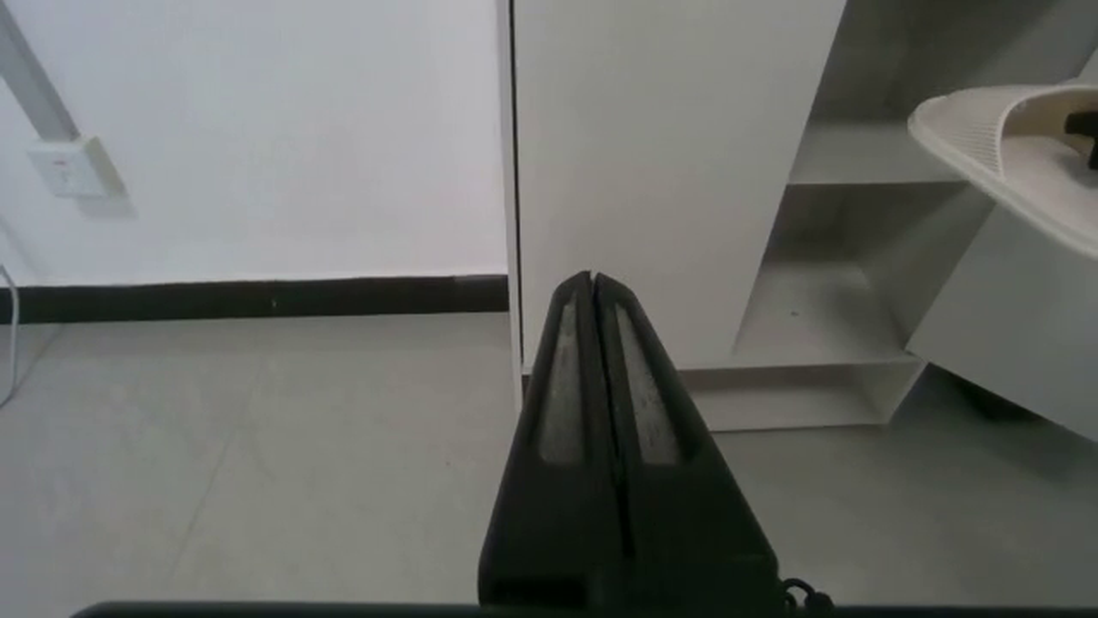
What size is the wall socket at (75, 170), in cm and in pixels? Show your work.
True size ≈ 7.0 cm
Edges: (75, 139), (75, 196)
Size in pixels = 196 - 139 = 57 px
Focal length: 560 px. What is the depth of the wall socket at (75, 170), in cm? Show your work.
Depth = focal length · true size / size in pixels = 560 · 7.0 / 57 = 68.8 cm
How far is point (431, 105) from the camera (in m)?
0.643
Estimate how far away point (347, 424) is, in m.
0.682
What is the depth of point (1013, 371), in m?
0.550
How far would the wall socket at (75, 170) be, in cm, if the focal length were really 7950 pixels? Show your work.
Depth = focal length · true size / size in pixels = 7950 · 7.0 / 57 = 976.3 cm
